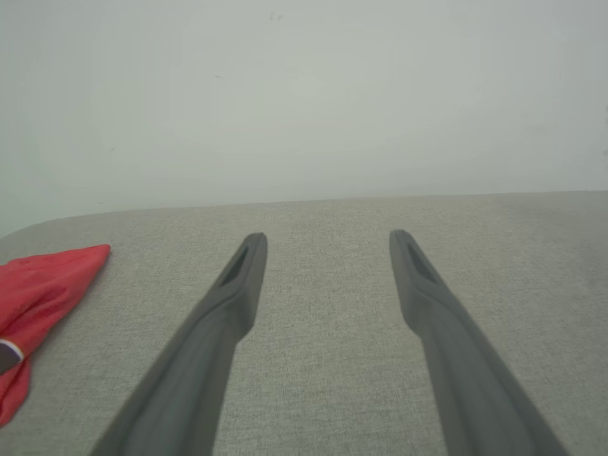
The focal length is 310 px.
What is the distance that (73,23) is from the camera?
498 millimetres

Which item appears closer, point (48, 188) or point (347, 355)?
point (347, 355)

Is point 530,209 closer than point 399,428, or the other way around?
point 399,428

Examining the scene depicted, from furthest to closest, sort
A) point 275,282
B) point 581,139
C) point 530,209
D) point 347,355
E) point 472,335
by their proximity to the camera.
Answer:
point 581,139 → point 530,209 → point 275,282 → point 347,355 → point 472,335

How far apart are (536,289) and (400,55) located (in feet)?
1.47

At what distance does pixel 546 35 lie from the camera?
0.50 meters

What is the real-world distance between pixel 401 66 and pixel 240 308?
0.58 m

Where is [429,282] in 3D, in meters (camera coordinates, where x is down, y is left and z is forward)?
(0.014, -0.032, 0.077)

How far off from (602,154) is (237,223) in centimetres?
81.7

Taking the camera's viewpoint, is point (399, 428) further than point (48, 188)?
No

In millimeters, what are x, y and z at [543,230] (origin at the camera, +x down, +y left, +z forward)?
(4, -297, 348)

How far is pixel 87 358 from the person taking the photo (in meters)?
0.24

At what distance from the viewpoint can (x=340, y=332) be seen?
24.3 cm

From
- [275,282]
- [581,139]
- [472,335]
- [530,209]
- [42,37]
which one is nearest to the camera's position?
[472,335]

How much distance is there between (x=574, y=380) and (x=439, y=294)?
0.713ft

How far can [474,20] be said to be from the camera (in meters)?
0.49

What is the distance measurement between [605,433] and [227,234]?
1.234ft

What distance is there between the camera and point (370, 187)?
2.122 ft

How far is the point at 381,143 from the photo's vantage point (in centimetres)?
59.9

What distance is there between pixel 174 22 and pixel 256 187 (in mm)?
304

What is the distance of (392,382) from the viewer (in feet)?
0.68

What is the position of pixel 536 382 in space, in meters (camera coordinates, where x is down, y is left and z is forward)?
(0.108, -0.160, 0.195)

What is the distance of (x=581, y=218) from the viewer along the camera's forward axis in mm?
375
